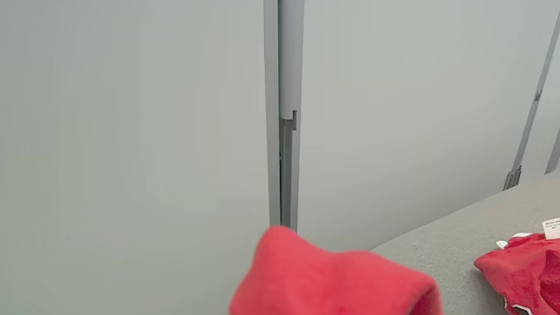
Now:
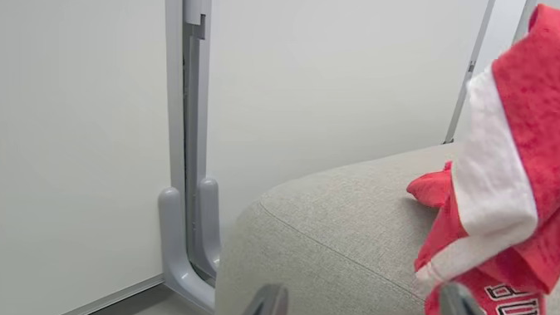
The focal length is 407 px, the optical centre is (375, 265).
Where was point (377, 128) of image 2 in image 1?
[444, 169]
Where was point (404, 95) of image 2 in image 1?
[469, 135]
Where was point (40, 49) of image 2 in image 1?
[176, 165]
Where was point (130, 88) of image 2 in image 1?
[240, 180]
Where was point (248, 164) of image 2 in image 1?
[331, 222]
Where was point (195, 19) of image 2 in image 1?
[288, 115]
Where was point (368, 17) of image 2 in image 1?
[433, 76]
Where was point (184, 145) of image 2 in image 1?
[280, 216]
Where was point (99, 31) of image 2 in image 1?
[217, 143]
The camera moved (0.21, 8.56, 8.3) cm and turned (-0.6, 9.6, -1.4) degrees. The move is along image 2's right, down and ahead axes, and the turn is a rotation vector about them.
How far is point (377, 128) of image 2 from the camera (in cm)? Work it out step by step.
In image 1: (444, 169)
Lens distortion: small
Corrected for the turn = (444, 169) rotated by (0.6, -9.6, 1.4) degrees = (378, 167)
Disparity in y = 167 - 128 = 39 px
Pixels from centre = 167 - 265 = -98 px
Depth = (focal length * move down - pixels from centre * move ahead) / disparity = (407 * 8.56 - (-98) * 8.3) / 39 = (3483.92 - (-813.4)) / 39 = 4297.32 / 39 = 110.2 cm
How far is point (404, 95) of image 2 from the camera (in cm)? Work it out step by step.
In image 1: (469, 135)
Lens distortion: small
Corrected for the turn = (469, 135) rotated by (0.6, -9.6, 1.4) degrees = (403, 135)
Disparity in y = 135 - 95 = 40 px
Pixels from centre = 135 - 265 = -130 px
Depth = (focal length * move down - pixels from centre * move ahead) / disparity = (407 * 8.56 - (-130) * 8.3) / 40 = (3483.92 - (-1079)) / 40 = 4562.92 / 40 = 114.1 cm
